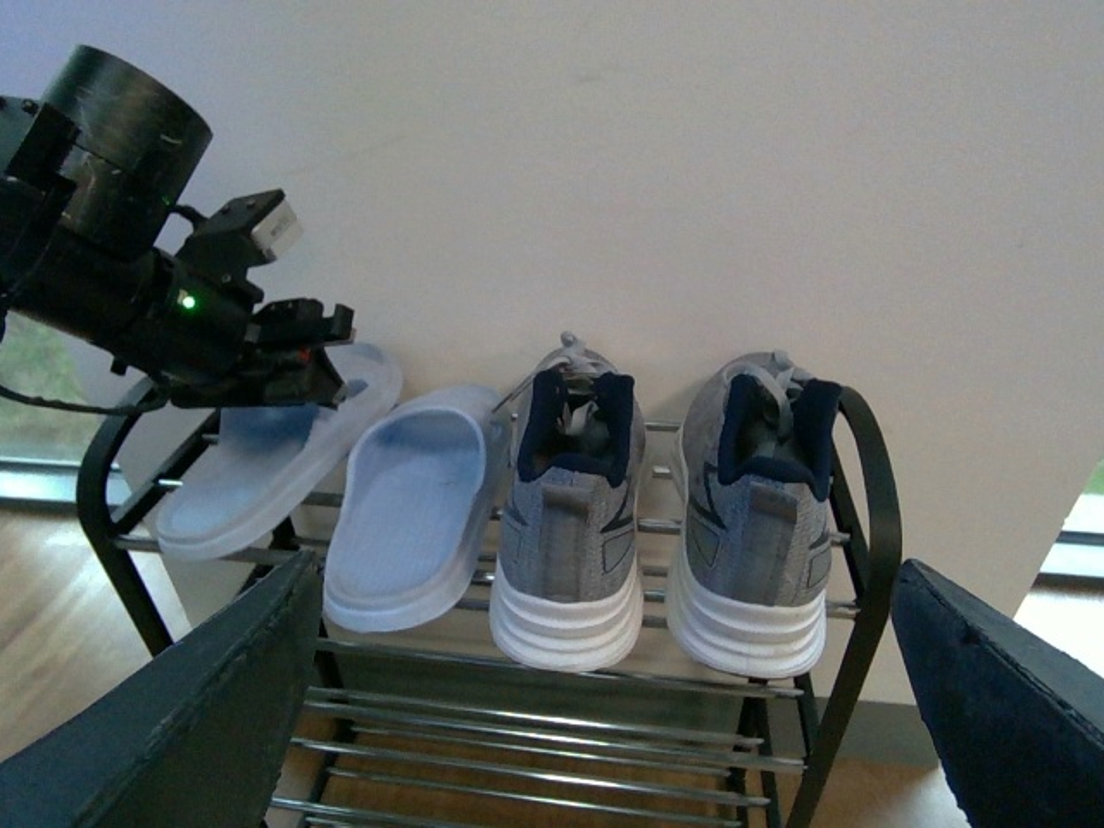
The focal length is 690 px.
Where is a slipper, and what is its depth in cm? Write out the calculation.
Position in the image: (426, 466)
Endpoints: (345, 493), (485, 524)
Apparent span = sqrt((485 - 345)^2 + (524 - 493)^2) = 143 px
Actual span: about 10.2 cm
Depth = focal length * actual span / apparent span = 690 * 10.2 / 143 = 49.2 cm
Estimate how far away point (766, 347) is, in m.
0.534
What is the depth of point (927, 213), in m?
0.477
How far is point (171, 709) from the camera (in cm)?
6.7
